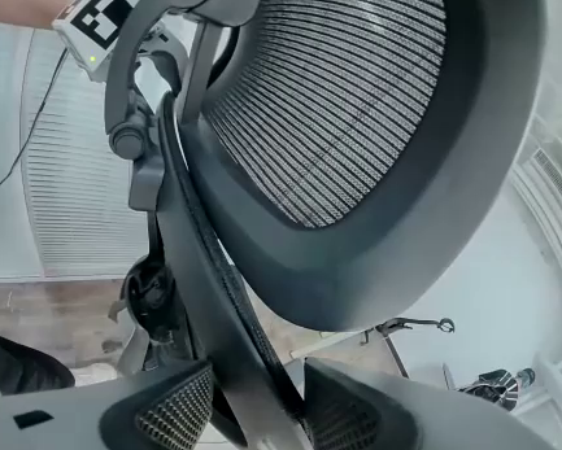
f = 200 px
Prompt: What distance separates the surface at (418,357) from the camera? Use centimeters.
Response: ~212.7 centimeters

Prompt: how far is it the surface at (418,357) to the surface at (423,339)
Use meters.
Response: ~0.294 meters

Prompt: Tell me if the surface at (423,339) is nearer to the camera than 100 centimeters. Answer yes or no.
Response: no

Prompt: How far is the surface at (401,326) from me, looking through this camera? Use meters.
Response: ~1.856 meters

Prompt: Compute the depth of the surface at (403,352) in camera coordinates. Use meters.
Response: ~2.270 meters

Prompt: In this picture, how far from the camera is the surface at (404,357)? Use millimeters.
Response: ~2239 millimeters

